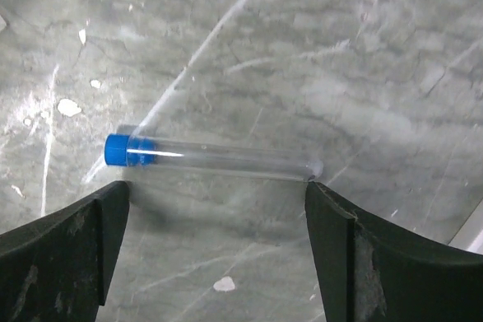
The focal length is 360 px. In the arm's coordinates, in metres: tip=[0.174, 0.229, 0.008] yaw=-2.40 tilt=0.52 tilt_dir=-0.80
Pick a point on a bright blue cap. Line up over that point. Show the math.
Bright blue cap: at (118, 150)
Spot straight below the gripper: (216, 188)
Error right in the image ~ -0.038 m
Error up in the image ~ 0.020 m
Image right, in the arm's axes = (cos(yaw), sin(yaw)) = (cos(-2.40), sin(-2.40)) = (-0.737, -0.675)
Image up, in the arm's axes = (-sin(yaw), cos(yaw)) = (0.675, -0.737)
Move = error right * image right + error up * image up = -0.038 * (-0.737, -0.675) + 0.020 * (0.675, -0.737) = (0.042, 0.011) m
Goal = tip + move = (0.174, 0.229) + (0.042, 0.011) = (0.216, 0.240) m
Length of the move = sqrt(0.042**2 + 0.011**2) = 0.043 m
Lined up already (within 0.02 m)? 0.043 >= 0.02, so no
